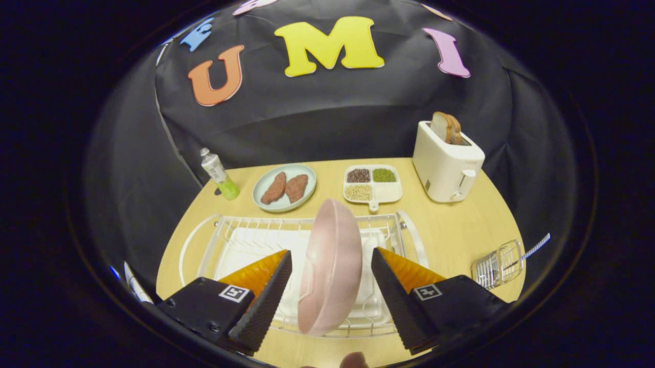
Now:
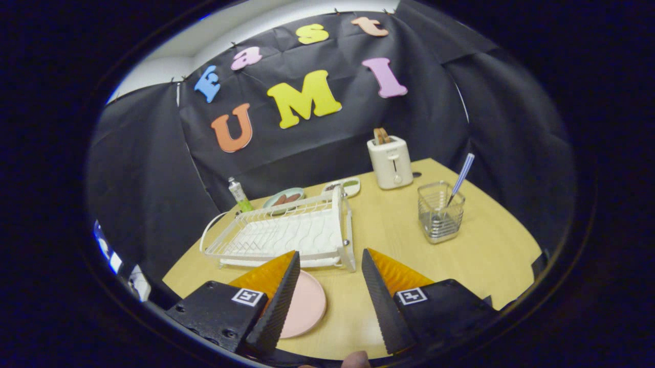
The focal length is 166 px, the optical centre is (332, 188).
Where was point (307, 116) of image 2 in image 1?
[329, 65]
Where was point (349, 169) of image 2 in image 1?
[376, 145]
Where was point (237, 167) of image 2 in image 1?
[216, 125]
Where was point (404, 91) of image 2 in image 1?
[467, 74]
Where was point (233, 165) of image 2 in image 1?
[212, 123]
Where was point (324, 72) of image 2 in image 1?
[368, 21]
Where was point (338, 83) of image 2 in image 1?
[385, 37]
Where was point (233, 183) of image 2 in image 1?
[208, 158]
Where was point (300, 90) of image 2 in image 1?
[327, 32]
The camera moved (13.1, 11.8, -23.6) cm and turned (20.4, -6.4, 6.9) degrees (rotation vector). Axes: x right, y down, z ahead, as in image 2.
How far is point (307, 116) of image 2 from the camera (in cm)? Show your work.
Same point in image 1: (329, 65)
Lens distortion: too large to triangulate
Depth by eye ≈ 78.3 cm
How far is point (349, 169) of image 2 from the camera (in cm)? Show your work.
Same point in image 1: (376, 145)
Lens distortion: too large to triangulate
Depth by eye ≈ 87.5 cm
